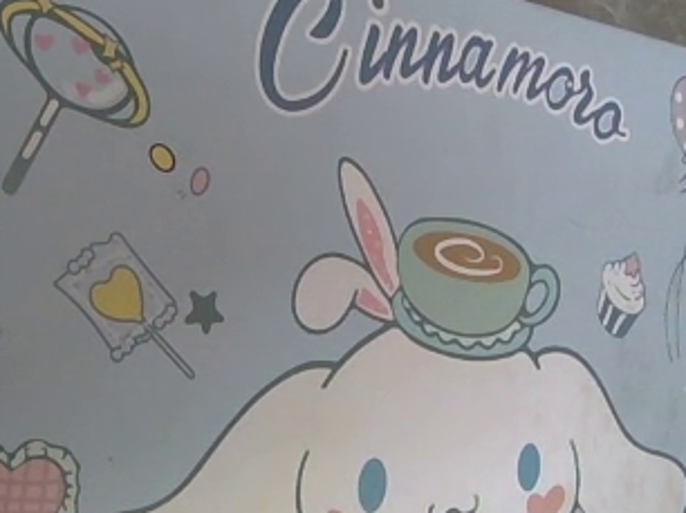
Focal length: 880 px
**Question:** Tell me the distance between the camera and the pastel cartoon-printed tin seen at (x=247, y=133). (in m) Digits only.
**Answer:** 0.125

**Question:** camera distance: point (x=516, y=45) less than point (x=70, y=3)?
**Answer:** No.

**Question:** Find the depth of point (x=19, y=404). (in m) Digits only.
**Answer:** 0.106

